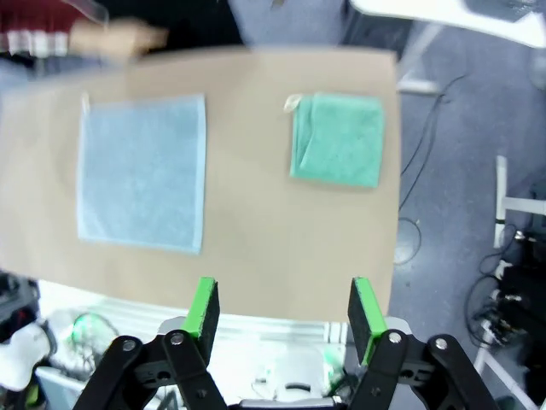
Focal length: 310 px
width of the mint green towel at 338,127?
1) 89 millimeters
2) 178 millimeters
2)

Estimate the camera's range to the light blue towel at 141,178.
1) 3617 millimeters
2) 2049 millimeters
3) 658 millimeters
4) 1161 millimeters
3)

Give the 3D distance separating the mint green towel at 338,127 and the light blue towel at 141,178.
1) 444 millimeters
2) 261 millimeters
1)

